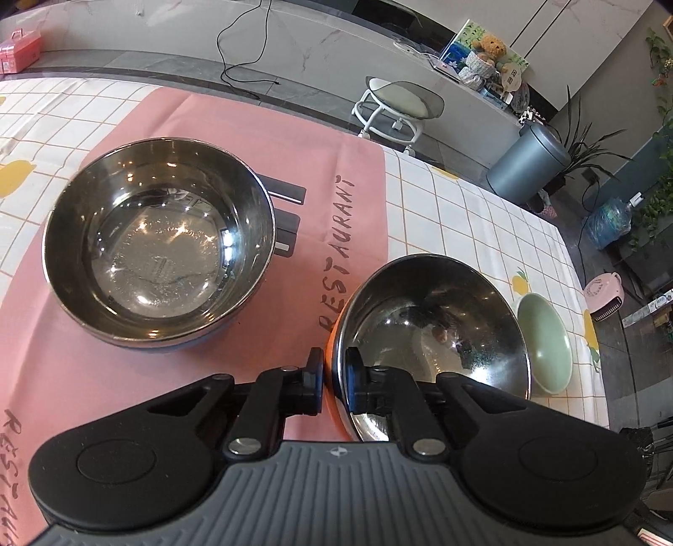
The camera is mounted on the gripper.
depth at pixel (x=283, y=260): 23 cm
camera range to pixel (x=562, y=326): 25 cm
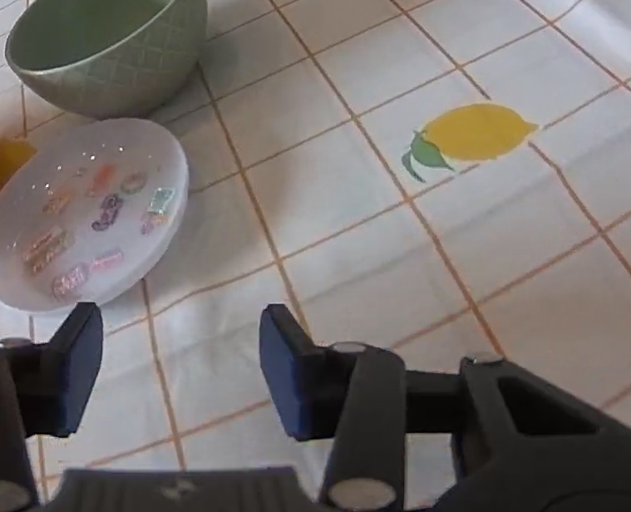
depth at pixel (x=329, y=267): 20 cm
camera range to pixel (x=608, y=134): 20 cm
